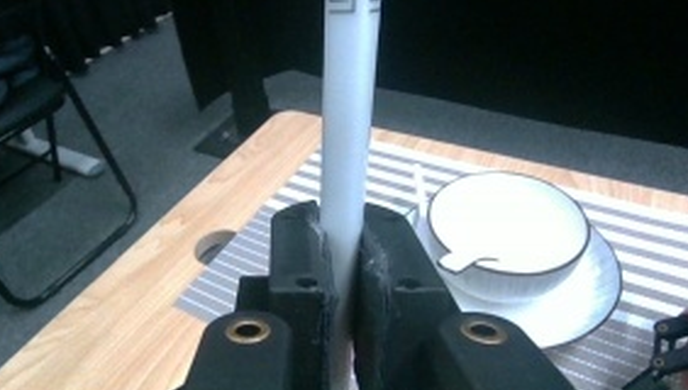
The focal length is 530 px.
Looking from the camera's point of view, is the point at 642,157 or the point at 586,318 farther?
the point at 642,157

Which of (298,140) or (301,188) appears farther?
(298,140)

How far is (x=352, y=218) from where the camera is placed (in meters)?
0.094

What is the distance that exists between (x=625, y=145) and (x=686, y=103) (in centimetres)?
17.0

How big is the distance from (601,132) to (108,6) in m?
1.995

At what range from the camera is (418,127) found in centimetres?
162.5

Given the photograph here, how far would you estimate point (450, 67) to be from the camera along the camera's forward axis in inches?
62.87

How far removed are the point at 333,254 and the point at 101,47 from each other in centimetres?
257.0

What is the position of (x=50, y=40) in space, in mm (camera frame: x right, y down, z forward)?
(-1186, -628, 2063)

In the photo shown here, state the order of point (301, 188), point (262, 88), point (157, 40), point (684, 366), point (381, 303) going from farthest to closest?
point (157, 40) > point (262, 88) > point (301, 188) > point (684, 366) > point (381, 303)

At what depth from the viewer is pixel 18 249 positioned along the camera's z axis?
1.390m

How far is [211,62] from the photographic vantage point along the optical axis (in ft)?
5.050

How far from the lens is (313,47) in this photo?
5.698 feet

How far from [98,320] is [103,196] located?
1226mm

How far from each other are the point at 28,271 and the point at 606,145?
1.586 metres

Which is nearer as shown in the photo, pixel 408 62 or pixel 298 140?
pixel 298 140

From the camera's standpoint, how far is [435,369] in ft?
0.246

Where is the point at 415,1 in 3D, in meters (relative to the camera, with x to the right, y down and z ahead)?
(0.191, -0.528, 1.518)

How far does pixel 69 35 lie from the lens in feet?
6.992

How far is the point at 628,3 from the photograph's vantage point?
1.304m

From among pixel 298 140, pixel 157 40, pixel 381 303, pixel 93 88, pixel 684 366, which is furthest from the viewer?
pixel 157 40

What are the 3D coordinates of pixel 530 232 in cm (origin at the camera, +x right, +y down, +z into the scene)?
(14.4, 3.0, 43.1)

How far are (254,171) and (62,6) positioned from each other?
6.400 ft
